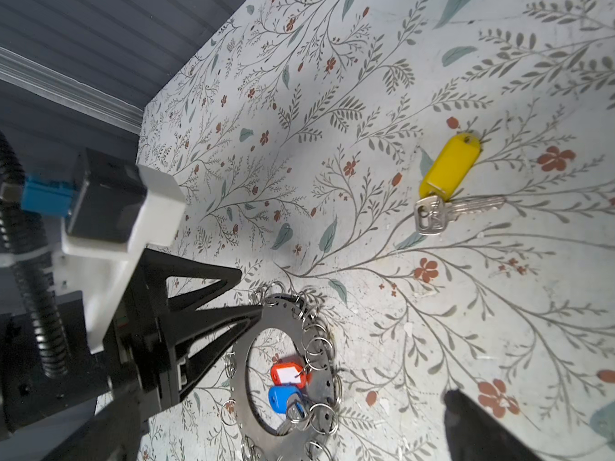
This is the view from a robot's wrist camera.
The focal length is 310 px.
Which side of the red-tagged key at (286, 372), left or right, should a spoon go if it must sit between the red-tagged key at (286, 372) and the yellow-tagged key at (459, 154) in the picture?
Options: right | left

right

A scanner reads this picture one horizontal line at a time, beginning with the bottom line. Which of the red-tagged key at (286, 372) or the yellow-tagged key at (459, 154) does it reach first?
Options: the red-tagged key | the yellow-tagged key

the red-tagged key

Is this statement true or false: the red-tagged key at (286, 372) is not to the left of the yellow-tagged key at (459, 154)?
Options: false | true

false

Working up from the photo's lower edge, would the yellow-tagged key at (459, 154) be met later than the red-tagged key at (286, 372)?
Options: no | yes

yes

